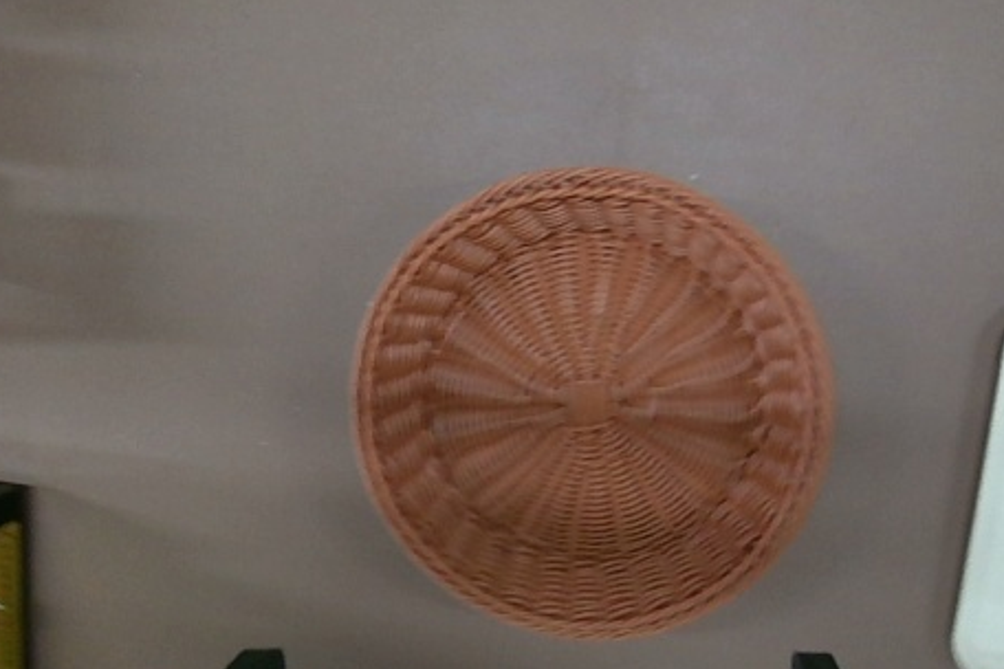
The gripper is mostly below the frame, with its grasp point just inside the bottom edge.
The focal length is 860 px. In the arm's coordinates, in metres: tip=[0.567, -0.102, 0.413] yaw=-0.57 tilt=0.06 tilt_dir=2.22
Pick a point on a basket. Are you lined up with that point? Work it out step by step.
Basket: pixel (593, 401)
Where the gripper would land: (624, 382)
Offset right in the picture ≈ -0.021 m
Offset up in the picture ≈ -0.012 m
Picture right, in the arm's axes = (cos(yaw), sin(yaw)) = (cos(-0.57), sin(-0.57)) = (0.842, -0.540)
Picture up, in the arm's axes = (-sin(yaw), cos(yaw)) = (0.540, 0.842)
Move = offset right × picture right + offset up × picture up = -0.021 × (0.842, -0.540) + (-0.012) × (0.540, 0.842) = (-0.024, 0.001) m
Target = tip + move = (0.567, -0.102) + (-0.024, 0.001) = (0.543, -0.101) m
Length of the move = √((-0.024)² + 0.001²) = 0.024 m
Lined up (within 0.02 m)? 0.024 ≥ 0.02, so no
